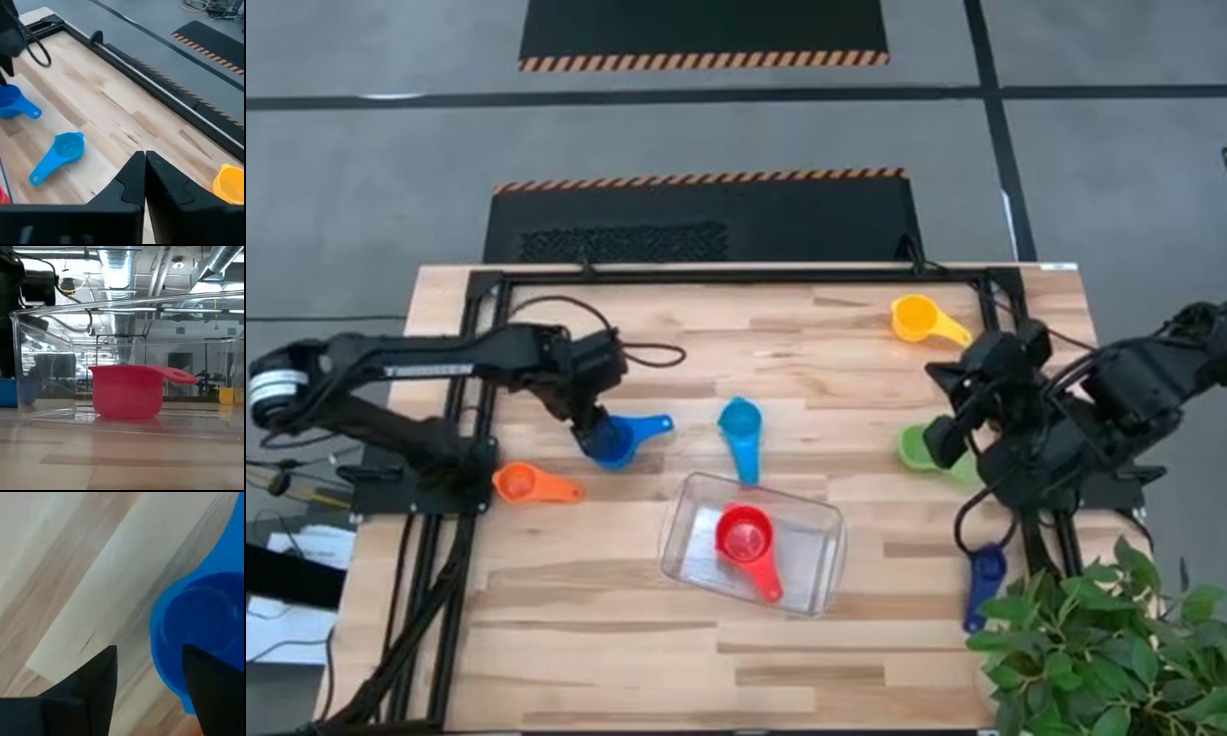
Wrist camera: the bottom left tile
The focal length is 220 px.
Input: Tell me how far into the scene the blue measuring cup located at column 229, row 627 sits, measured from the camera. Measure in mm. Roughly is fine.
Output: ~155 mm
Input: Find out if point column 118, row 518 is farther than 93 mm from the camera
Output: yes
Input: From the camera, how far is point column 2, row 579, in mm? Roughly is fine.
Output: ~161 mm
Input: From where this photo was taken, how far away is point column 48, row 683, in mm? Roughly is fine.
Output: ~175 mm
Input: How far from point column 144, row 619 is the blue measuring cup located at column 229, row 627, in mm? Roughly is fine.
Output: ~62 mm
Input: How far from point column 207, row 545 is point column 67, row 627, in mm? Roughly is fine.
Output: ~120 mm
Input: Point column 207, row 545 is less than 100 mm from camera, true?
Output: no
